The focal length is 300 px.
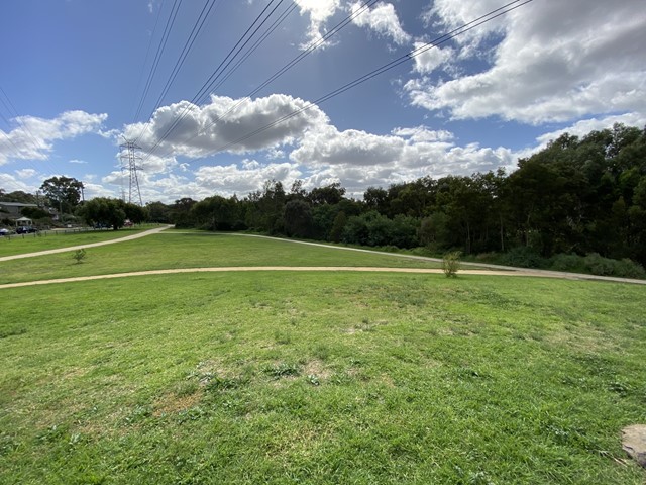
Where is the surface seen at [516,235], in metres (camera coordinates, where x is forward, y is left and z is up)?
(22.02, -14.18, 0.48)

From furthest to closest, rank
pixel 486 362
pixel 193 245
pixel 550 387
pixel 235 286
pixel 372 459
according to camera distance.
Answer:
1. pixel 193 245
2. pixel 235 286
3. pixel 486 362
4. pixel 550 387
5. pixel 372 459

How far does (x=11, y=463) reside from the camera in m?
2.36

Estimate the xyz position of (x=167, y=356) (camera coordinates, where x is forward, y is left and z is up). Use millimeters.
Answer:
(4195, 2181, -1588)

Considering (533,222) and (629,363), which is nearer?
(629,363)

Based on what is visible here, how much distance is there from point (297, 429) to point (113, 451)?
1.49 metres

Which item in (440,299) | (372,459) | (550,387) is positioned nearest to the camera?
(372,459)

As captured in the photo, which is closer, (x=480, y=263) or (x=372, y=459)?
(x=372, y=459)

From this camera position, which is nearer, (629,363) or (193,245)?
(629,363)

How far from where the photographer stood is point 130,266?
15.2 meters

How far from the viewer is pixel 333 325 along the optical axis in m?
5.38

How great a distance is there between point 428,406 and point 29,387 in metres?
4.49

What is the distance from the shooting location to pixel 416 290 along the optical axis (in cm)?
863

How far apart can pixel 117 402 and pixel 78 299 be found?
21.4 feet

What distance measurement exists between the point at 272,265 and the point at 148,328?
33.5 ft

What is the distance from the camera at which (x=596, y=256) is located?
16.1 metres

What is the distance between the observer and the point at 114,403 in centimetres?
311

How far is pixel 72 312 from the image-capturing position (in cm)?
671

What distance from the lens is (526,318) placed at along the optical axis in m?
5.77

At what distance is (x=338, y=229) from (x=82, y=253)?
1089 inches

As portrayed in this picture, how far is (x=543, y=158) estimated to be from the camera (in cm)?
2503

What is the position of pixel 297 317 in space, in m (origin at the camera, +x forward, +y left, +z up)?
(5.94, 0.51, -1.49)

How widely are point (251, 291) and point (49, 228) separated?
8503cm
